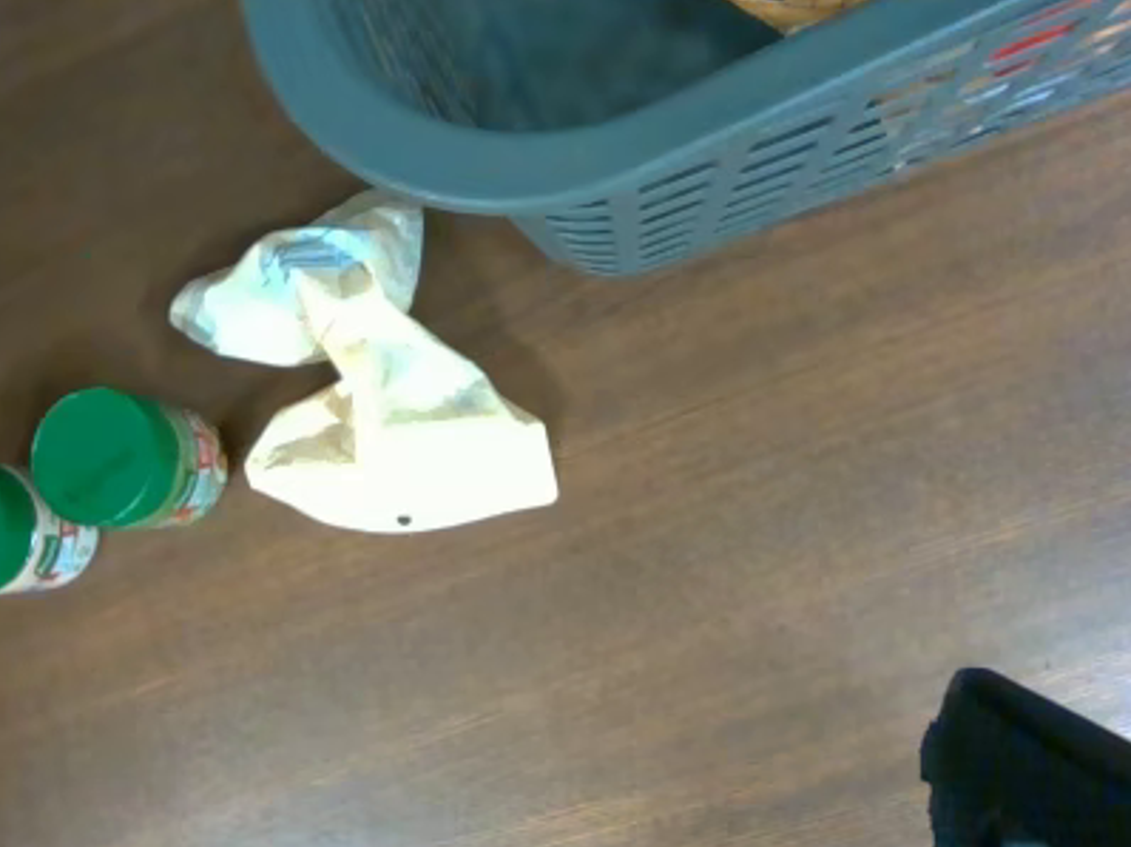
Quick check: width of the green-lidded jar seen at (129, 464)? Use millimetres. Roughly 61 millimetres
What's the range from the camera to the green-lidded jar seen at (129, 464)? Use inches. Roughly 16.9 inches
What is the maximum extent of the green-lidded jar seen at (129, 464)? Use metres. Roughly 0.096 metres
